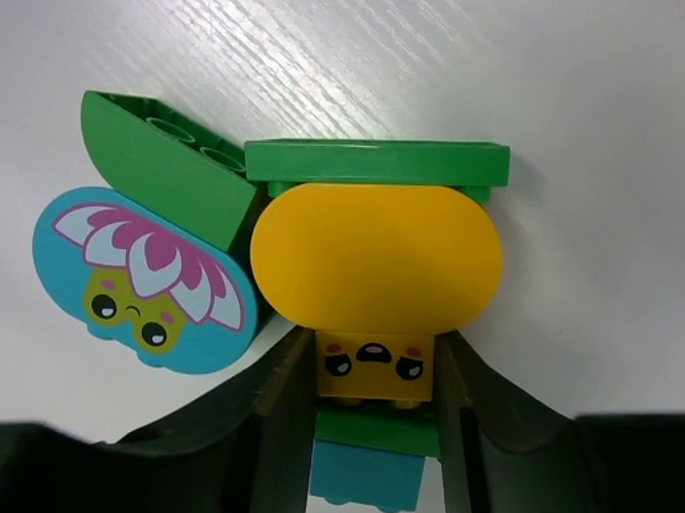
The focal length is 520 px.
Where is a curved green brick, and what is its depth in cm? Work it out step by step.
Location: (164, 161)
Edge pixels: (81, 113), (255, 213)
Apparent size = sqrt((255 - 81)^2 + (213 - 113)^2) = 201 px
Real size: about 4.8 cm
Depth = focal length * real size / apparent size = 520 * 4.8 / 201 = 12.4 cm
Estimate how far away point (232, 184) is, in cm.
12.8
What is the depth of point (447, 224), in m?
0.126
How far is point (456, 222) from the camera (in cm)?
12.5
